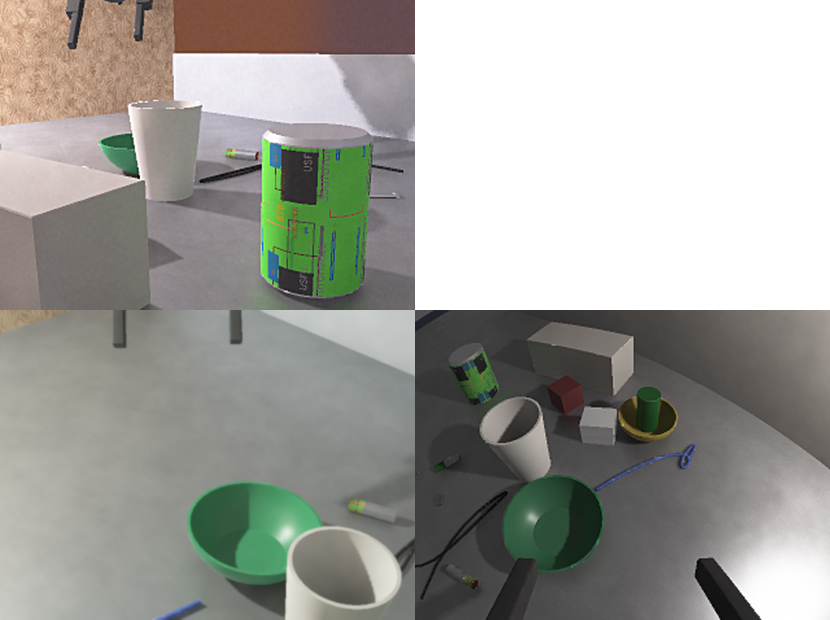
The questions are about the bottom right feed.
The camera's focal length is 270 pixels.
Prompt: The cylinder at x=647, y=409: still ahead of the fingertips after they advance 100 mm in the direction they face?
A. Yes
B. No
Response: A. Yes

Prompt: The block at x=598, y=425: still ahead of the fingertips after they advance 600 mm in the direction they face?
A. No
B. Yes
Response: A. No

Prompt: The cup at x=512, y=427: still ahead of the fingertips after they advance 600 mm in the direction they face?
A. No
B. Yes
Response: A. No

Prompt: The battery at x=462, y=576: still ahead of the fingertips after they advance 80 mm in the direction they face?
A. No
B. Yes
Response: B. Yes

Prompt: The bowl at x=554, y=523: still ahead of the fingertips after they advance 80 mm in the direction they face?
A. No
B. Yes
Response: B. Yes

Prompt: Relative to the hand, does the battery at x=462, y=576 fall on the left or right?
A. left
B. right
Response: A. left

